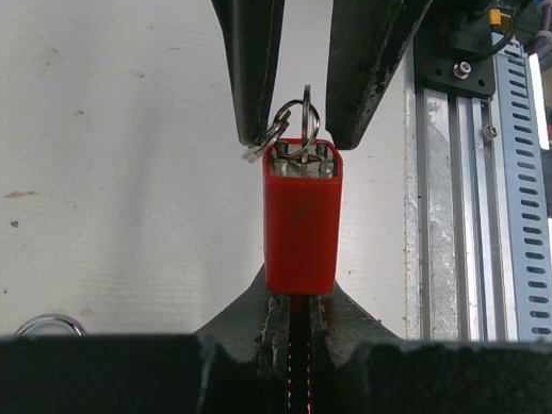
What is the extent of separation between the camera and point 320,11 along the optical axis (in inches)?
12.37

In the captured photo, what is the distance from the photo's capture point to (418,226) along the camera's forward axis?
0.290 meters

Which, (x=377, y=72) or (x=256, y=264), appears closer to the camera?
(x=377, y=72)

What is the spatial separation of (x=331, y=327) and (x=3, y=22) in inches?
10.89

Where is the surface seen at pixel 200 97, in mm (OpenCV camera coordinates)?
(-48, -70, 272)

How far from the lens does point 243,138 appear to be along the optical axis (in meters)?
0.100

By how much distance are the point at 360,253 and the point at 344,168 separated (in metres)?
0.059

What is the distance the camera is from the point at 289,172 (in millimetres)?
95

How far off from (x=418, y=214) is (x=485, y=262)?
61 millimetres

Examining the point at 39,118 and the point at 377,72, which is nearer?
the point at 377,72

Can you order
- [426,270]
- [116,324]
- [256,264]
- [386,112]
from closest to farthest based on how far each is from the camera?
[116,324]
[256,264]
[426,270]
[386,112]

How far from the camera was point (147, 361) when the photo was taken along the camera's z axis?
3.4 centimetres

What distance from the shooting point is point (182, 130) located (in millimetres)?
263

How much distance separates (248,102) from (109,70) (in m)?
0.205

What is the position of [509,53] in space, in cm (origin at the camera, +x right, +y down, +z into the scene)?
(20.7, -13.6, 35.8)

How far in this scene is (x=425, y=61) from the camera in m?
0.321

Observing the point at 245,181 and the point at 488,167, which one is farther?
the point at 488,167

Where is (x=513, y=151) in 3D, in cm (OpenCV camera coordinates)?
(19.2, -4.5, 32.7)

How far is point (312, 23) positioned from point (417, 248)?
0.181m

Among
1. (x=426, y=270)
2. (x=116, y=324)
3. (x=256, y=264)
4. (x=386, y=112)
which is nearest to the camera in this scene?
(x=116, y=324)

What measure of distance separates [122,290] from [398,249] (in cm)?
17.3

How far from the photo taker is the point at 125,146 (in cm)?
25.2

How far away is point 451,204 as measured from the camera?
0.989ft
